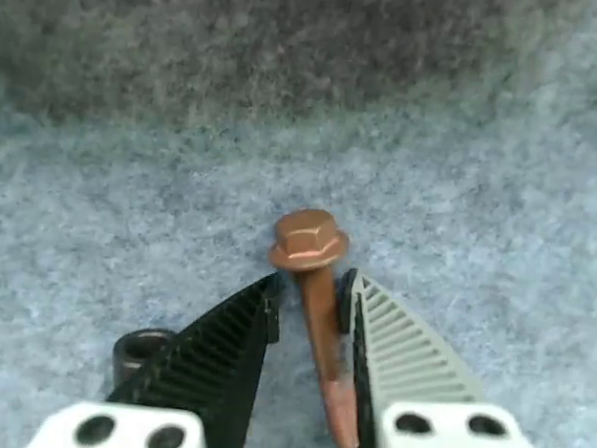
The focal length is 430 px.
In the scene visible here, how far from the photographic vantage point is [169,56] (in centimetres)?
10.0

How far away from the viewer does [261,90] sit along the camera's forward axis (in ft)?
0.34

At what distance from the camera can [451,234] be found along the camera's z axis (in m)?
0.12

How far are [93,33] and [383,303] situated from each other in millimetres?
92

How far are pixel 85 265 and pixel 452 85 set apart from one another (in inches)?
4.07

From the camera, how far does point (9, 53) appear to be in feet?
0.32

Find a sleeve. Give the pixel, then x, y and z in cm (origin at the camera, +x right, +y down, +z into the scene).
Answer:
[142, 350], at (-4.1, 3.3, 11.3)

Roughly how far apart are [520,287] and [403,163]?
0.167 ft

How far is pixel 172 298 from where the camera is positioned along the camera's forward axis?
0.12 m

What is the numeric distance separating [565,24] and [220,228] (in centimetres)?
9.9

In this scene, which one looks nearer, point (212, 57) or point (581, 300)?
point (212, 57)

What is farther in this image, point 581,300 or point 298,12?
point 581,300

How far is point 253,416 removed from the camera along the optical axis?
0.13 meters

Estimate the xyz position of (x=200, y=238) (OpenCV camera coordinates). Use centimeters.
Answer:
(-2.6, 0.4, 11.2)

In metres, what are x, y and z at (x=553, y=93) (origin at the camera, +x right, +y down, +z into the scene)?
(0.064, -0.033, 0.109)

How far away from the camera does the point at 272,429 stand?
0.13 m

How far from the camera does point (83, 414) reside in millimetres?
73

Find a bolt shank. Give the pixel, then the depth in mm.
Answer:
(324, 348), 115 mm
